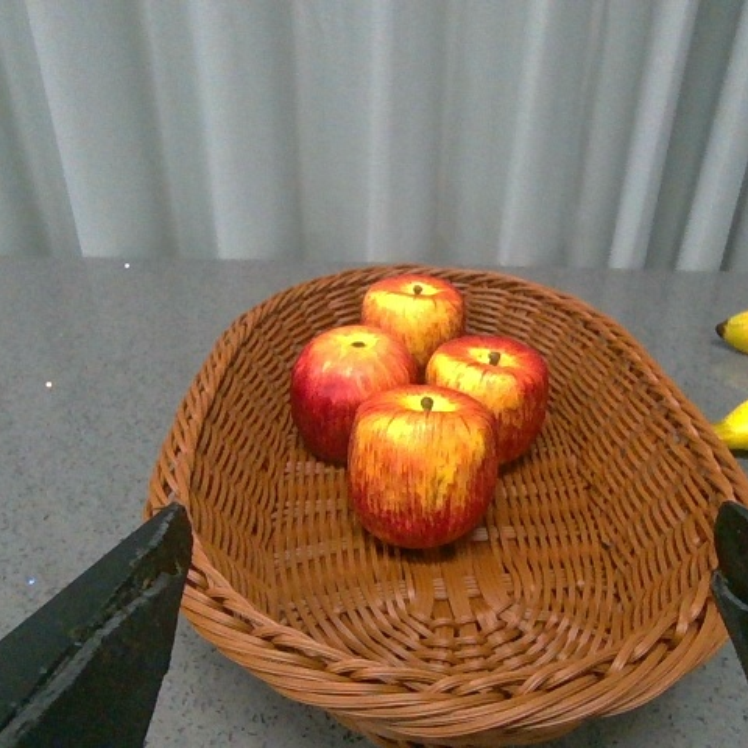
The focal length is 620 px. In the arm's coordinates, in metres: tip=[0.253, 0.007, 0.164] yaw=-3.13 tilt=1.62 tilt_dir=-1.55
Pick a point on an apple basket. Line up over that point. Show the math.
Apple basket: at (568, 611)
Going straight down, the gripper lands: below the image
Gap right in the image ≈ 0.067 m
Gap up in the image ≈ 0.100 m
Image right, in the arm's axes = (cos(yaw), sin(yaw)) = (cos(-3.13), sin(-3.13)) = (-1.000, -0.012)
Image up, in the arm's axes = (-sin(yaw), cos(yaw)) = (0.012, -1.000)
Move = gap right * image right + gap up * image up = 0.067 * (-1.000, -0.012) + 0.100 * (0.012, -1.000) = (-0.066, -0.101) m
Target = tip + move = (0.253, 0.007) + (-0.066, -0.101) = (0.187, -0.094) m
Length of the move = sqrt((-0.066)^2 + (-0.101)^2) = 0.121 m
Lined up before the move (within 0.02 m)? 0.121 >= 0.02, so no
